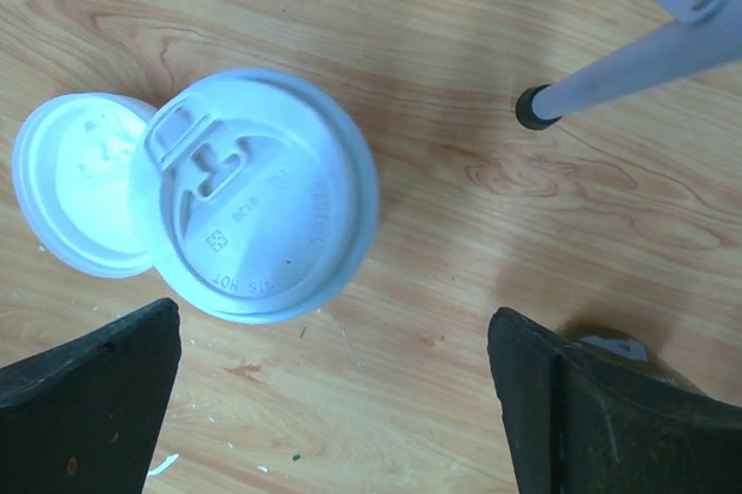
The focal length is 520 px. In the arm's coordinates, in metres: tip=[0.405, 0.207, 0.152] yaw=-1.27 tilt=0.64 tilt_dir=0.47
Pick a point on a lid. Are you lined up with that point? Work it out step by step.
Lid: pixel (79, 132)
Going straight down, the gripper lands at: (348, 278)
Error right in the picture: about -0.145 m
Error up in the picture: about 0.049 m
Picture right, in the arm's axes = (cos(yaw), sin(yaw)) = (cos(-1.27), sin(-1.27)) = (0.296, -0.955)
Picture up, in the arm's axes = (-sin(yaw), cos(yaw)) = (0.955, 0.296)
Move = error right * picture right + error up * picture up = -0.145 * (0.296, -0.955) + 0.049 * (0.955, 0.296) = (0.004, 0.153) m
New position = tip + move = (0.405, 0.207) + (0.004, 0.153) = (0.409, 0.360) m
Length of the move = sqrt(0.004^2 + 0.153^2) = 0.153 m
Lined up (within 0.02 m)? 0.153 >= 0.02, so no
